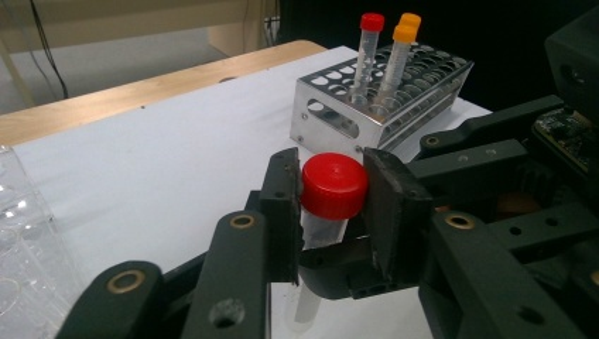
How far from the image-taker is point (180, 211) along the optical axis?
0.859 ft

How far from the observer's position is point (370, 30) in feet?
0.946

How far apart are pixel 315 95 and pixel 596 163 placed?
0.229 meters

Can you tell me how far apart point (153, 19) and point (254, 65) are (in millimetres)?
1133

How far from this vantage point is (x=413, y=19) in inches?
12.81

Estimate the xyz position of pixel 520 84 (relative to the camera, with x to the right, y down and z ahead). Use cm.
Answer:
(60.9, -23.5, 83.6)

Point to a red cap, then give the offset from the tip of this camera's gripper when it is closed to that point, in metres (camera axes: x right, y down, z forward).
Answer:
(335, 185), offset (0.001, 0.003, -0.017)

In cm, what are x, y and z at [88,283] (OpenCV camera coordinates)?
(-14.3, 7.8, 20.7)

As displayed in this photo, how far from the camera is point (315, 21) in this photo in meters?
1.355

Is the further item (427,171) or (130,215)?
(130,215)

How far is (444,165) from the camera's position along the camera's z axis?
0.383 ft

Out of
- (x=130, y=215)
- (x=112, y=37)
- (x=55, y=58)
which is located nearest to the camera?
(x=130, y=215)

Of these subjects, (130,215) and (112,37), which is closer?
(130,215)

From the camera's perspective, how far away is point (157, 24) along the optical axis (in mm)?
1395

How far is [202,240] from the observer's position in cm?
24.3

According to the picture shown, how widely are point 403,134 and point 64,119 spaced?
1.300 feet

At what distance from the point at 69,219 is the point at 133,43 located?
2.267 meters

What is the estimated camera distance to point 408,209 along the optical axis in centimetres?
7.3
